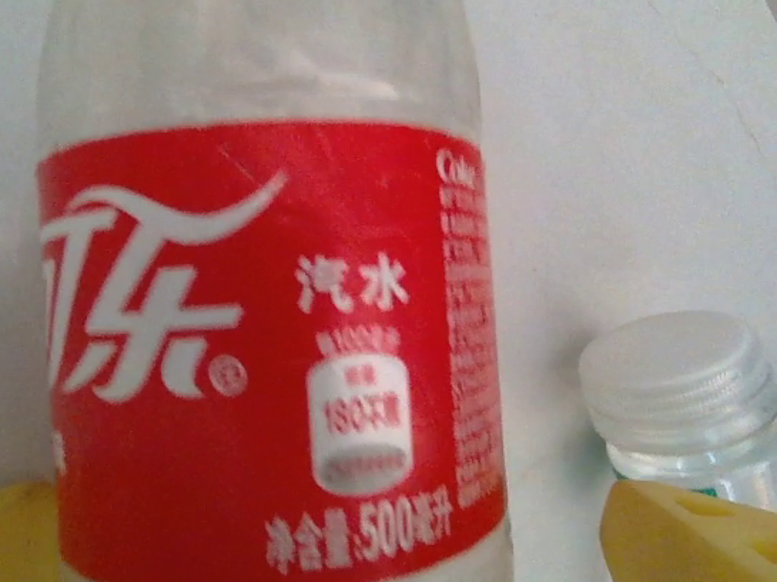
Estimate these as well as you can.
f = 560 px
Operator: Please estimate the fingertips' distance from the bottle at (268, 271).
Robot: About 2.0 in straight-line.
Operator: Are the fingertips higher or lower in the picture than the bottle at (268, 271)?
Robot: In the picture, the fingertips appear lower than the bottle at (268, 271).
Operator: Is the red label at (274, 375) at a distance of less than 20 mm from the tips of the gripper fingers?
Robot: No
